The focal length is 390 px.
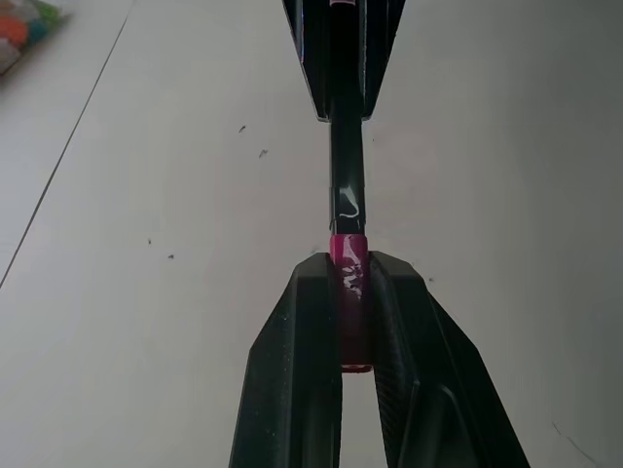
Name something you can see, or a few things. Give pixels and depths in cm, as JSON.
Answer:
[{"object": "red-pink cap", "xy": [348, 292], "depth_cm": 8.9}, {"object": "thin black marker", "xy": [347, 175], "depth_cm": 10.0}]

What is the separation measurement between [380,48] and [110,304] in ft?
0.55

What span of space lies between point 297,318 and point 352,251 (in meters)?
0.03

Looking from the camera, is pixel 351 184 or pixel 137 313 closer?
pixel 351 184

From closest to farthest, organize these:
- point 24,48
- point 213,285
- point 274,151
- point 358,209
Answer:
point 358,209 < point 213,285 < point 274,151 < point 24,48

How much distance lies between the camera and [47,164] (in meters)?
0.27

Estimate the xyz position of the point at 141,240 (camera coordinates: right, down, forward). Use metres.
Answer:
(-0.090, 0.003, 0.203)

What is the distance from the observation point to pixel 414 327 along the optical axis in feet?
0.22

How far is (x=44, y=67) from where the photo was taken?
13.68 inches

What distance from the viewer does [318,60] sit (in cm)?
10.3

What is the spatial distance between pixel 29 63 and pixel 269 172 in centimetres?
32.0

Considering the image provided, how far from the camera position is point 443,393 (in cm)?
5.9

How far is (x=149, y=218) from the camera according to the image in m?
0.21

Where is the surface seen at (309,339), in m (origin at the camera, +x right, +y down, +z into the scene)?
(0.000, 0.018, 0.065)

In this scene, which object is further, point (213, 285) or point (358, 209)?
point (213, 285)

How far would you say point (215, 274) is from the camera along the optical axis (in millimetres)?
177

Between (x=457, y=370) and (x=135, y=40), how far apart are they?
368 mm

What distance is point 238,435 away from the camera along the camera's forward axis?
56 millimetres
